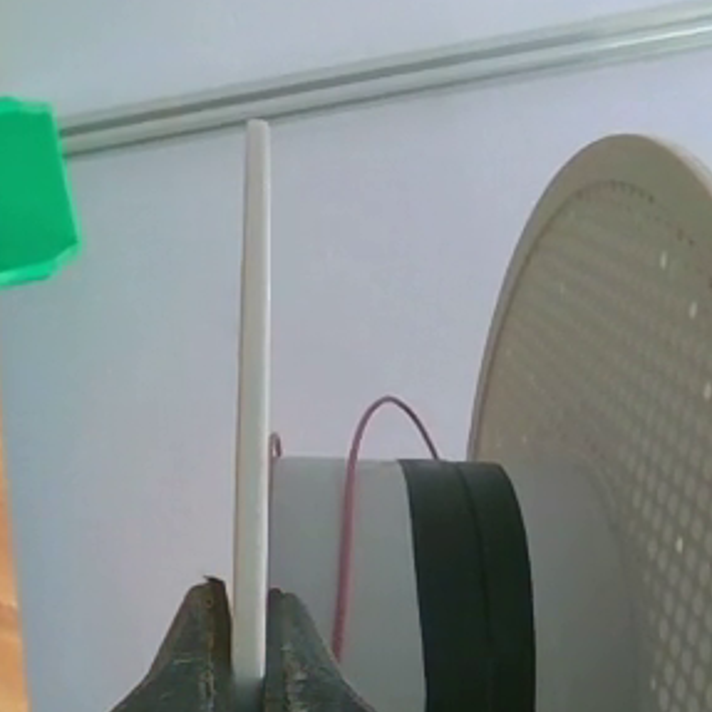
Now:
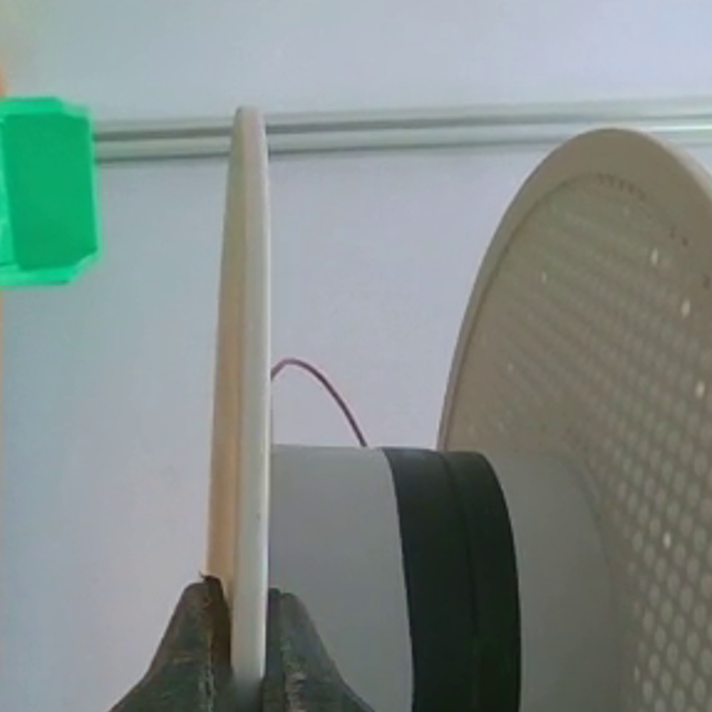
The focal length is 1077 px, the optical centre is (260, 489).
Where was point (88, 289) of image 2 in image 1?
[73, 281]
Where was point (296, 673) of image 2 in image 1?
on the gripper
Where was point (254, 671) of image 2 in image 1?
on the gripper
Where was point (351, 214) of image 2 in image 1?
[326, 173]
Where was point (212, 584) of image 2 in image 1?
on the gripper
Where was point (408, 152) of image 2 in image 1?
[376, 103]
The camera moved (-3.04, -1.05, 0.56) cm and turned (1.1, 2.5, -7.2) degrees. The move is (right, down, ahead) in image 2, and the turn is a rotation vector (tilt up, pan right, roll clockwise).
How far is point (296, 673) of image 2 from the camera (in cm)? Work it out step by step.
Match in image 1: it moves with the camera, so can't triangulate
Depth ≈ 10.9 cm
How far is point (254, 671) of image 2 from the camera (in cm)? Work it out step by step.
Match in image 1: it moves with the camera, so can't triangulate
Depth ≈ 11.0 cm
